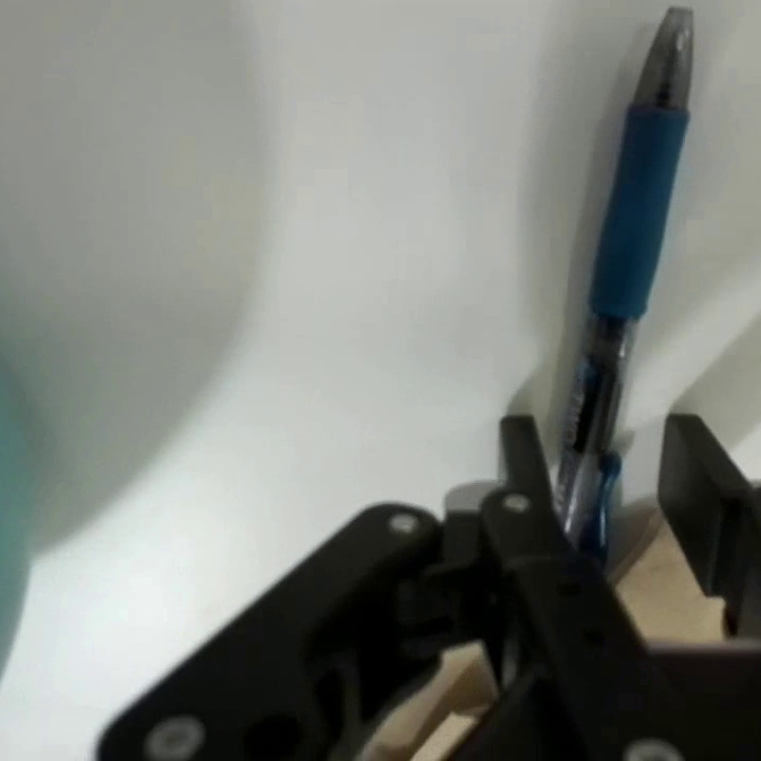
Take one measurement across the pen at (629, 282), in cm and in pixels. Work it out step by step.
Physical span ≈ 1.1 cm
Endpoints: (592, 276), (651, 287)
Span in the image = √((651 − 592)² + (287 − 276)²) = 60 px
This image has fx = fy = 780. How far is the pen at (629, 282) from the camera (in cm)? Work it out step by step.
Distance = focal length × physical span ÷ span in the image = 780 × 1.1 ÷ 60 = 14.3 cm
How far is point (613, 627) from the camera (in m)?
0.090
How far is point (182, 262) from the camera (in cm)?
15.1
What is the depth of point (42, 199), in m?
0.147
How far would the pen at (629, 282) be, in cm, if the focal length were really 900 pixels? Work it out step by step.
Distance = focal length × physical span ÷ span in the image = 900 × 1.1 ÷ 60 = 16.5 cm
